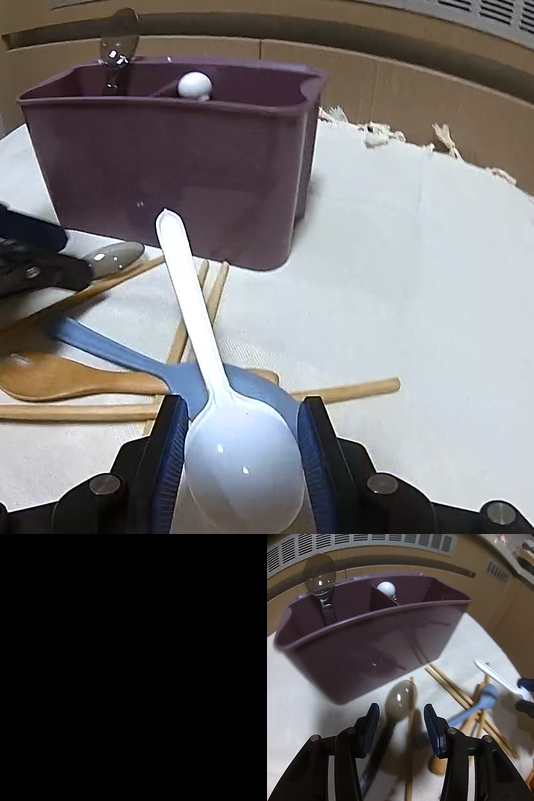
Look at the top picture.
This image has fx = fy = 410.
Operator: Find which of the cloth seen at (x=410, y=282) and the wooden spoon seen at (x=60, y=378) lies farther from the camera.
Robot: cloth
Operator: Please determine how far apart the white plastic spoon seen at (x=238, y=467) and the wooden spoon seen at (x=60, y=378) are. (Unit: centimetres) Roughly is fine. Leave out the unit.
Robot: 12
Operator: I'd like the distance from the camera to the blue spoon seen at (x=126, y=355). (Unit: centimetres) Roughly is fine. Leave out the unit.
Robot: 19
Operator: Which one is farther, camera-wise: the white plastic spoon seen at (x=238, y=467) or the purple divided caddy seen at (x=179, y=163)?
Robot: purple divided caddy
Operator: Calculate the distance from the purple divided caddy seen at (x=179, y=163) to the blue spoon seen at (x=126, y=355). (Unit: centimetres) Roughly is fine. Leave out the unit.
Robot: 10
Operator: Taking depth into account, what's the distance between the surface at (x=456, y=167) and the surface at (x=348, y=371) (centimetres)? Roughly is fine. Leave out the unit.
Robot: 25
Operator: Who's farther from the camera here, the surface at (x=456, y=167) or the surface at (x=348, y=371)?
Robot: surface at (x=456, y=167)
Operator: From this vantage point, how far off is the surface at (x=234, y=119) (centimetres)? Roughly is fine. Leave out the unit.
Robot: 18
